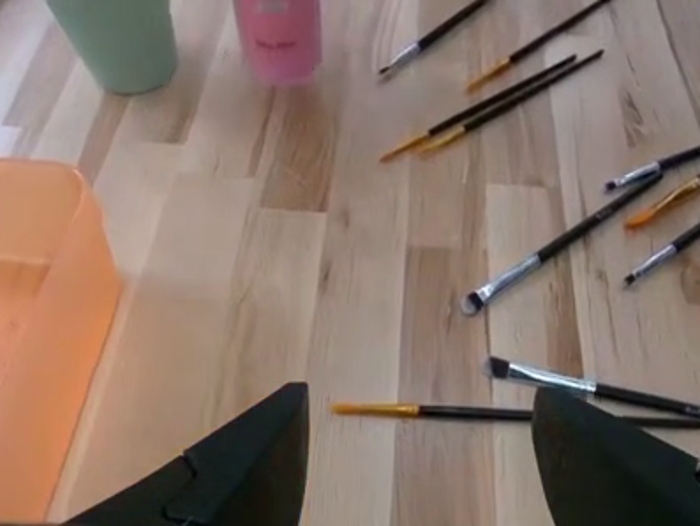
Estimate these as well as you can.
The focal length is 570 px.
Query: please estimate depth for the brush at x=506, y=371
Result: About 26.9 centimetres.
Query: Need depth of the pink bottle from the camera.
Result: About 34.2 centimetres.
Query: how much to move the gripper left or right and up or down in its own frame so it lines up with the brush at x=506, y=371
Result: 5.3 centimetres to the right, then 5.8 centimetres down.
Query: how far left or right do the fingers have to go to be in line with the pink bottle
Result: 6.9 centimetres to the left.
